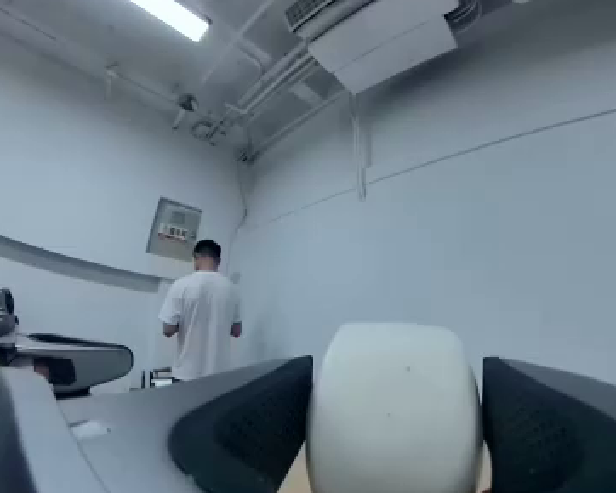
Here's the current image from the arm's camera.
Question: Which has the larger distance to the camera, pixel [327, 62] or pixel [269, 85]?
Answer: pixel [269, 85]

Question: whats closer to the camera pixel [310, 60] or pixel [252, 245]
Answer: pixel [310, 60]

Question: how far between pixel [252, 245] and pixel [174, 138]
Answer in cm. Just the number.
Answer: 132

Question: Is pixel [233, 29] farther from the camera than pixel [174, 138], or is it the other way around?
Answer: pixel [174, 138]

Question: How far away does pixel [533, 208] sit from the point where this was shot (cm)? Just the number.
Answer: 81

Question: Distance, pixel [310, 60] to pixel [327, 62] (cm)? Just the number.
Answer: 33

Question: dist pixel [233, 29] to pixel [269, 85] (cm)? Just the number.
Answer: 52

